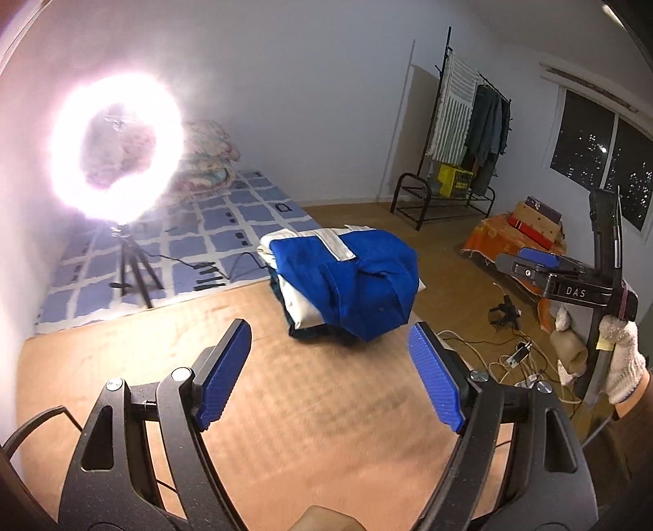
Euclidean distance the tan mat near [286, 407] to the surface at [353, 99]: 1.98 meters
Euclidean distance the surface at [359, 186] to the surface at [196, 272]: 1.84 meters
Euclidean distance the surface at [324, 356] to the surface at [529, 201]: 2.06 meters
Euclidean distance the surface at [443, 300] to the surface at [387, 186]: 1.48 meters
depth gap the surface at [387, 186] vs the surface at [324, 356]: 1.88 meters
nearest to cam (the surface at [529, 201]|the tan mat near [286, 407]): the tan mat near [286, 407]
